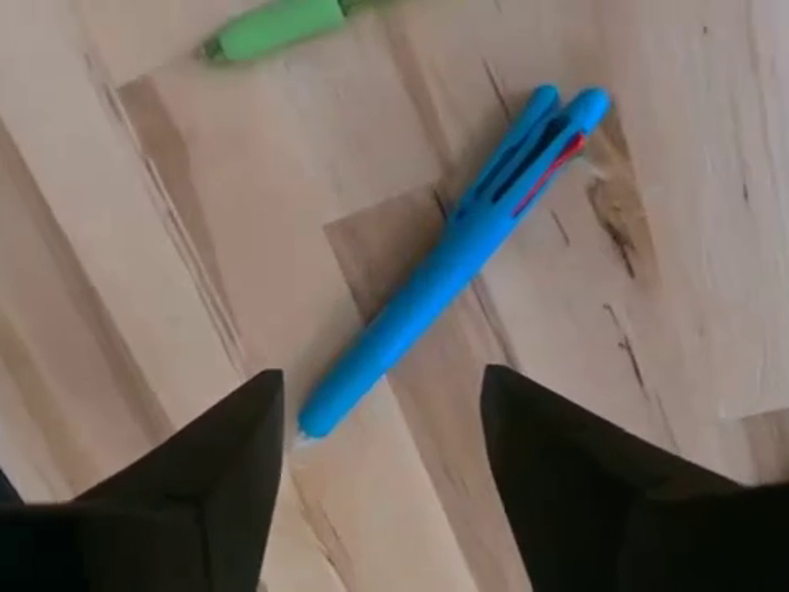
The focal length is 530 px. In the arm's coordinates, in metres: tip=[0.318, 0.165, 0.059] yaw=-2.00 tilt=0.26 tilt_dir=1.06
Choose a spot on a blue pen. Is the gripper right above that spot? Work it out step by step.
Blue pen: at (449, 262)
Going straight down, the gripper lands at: (413, 300)
Error right in the picture ≈ 0.009 m
Error up in the picture ≈ 0.013 m
Picture right, in the arm's axes = (cos(yaw), sin(yaw)) = (cos(-2.00), sin(-2.00)) = (-0.416, -0.909)
Picture up, in the arm's axes = (-sin(yaw), cos(yaw)) = (0.909, -0.416)
Move = error right × picture right + error up × picture up = 0.009 × (-0.416, -0.909) + 0.013 × (0.909, -0.416) = (0.008, -0.014) m
Target = tip + move = (0.318, 0.165) + (0.008, -0.014) = (0.326, 0.151) m
Length of the move = √(0.008² + (-0.014)²) = 0.016 m
Lined up (within 0.02 m)? 0.016 < 0.02, so yes
